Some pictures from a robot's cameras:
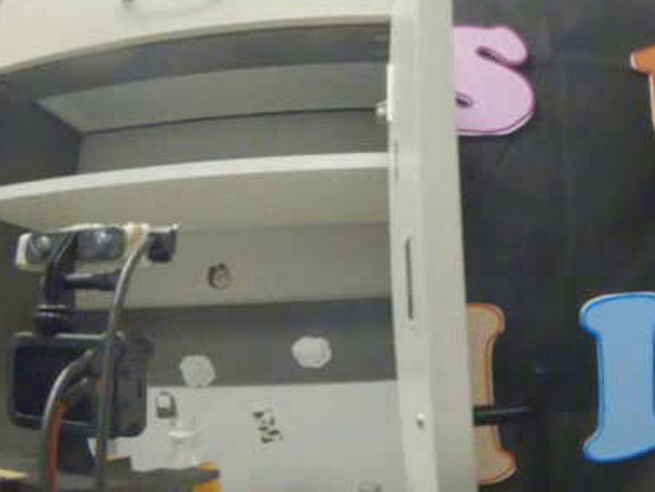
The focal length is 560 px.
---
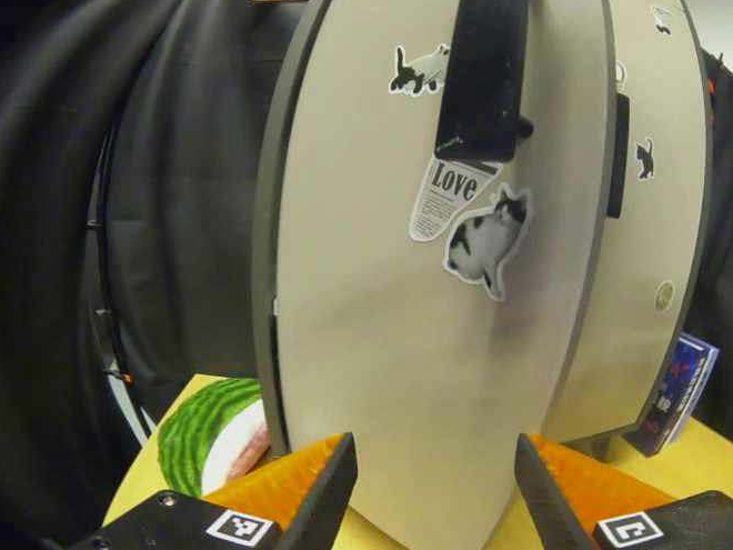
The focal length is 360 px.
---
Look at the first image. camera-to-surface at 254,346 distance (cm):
71.2
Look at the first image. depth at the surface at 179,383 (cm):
70.3
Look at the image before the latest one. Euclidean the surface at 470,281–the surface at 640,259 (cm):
28.4
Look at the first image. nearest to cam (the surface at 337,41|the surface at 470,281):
surface at 337,41
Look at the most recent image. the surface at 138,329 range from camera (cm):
57.7
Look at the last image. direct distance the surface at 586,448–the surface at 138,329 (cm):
80.4
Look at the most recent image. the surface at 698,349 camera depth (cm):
32.9
